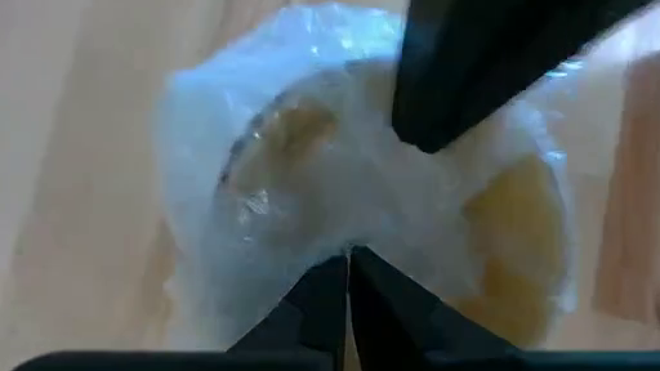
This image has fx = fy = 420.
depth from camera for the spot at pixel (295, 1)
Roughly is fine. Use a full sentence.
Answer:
The spot at pixel (295, 1) has a depth from the camera of 186 mm.
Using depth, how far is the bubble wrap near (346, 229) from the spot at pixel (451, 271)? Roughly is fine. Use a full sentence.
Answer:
Taking depth into account, the bubble wrap near (346, 229) and the spot at pixel (451, 271) are 29 mm apart.
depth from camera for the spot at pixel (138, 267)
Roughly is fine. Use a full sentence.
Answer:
The spot at pixel (138, 267) appears at a camera distance of 167 mm.
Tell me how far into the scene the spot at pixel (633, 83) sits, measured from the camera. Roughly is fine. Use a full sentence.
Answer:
The picture puts the spot at pixel (633, 83) at a depth of 226 mm.
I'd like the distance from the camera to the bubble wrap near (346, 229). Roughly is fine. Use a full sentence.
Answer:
The estimated depth of the bubble wrap near (346, 229) from the camera is 102 mm.
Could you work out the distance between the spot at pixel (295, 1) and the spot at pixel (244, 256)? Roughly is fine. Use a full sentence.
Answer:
The segment joining the spot at pixel (295, 1) and the spot at pixel (244, 256) has a length of 132 mm.
